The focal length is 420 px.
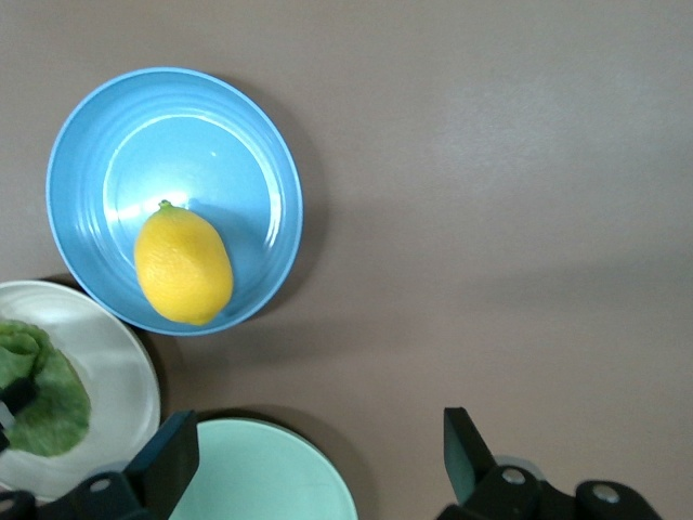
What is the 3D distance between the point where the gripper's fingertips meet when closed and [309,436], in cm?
21.9

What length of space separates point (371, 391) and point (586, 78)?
28.7cm

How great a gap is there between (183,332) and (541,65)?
332 mm

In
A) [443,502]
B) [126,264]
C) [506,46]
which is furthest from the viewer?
[443,502]

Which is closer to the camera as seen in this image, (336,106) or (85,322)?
(336,106)

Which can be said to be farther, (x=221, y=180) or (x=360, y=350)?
(x=360, y=350)

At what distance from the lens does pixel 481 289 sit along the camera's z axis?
0.327 meters

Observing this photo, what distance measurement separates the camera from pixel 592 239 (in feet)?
1.027

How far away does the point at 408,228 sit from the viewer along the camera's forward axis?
1.062 feet

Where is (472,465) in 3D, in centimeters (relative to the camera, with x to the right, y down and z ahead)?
(3.4, 5.6, 11.4)

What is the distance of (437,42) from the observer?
299mm

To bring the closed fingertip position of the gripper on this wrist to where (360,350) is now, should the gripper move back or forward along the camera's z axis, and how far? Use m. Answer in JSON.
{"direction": "forward", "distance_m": 0.181}

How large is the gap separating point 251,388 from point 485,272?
0.217 metres

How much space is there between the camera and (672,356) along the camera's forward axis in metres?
0.323

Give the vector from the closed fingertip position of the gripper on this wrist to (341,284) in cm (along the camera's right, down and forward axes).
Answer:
(0.5, -4.1, 17.2)

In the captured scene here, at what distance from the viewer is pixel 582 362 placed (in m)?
0.330

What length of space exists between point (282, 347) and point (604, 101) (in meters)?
0.307

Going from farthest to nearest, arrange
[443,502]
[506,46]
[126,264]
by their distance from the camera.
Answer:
[443,502], [126,264], [506,46]

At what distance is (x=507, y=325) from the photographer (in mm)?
330

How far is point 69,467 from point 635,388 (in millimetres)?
482

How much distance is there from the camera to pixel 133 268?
338 mm

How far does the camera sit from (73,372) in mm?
351

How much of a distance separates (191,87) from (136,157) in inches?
2.81

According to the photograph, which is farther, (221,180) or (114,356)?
(114,356)

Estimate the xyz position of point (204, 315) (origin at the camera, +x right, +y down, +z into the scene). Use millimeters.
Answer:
(-103, 38, 297)

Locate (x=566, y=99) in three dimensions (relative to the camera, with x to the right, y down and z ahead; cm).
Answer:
(15.6, -11.7, 29.8)

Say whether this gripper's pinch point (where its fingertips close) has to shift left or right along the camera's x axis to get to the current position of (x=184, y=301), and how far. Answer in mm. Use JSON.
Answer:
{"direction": "left", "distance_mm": 101}
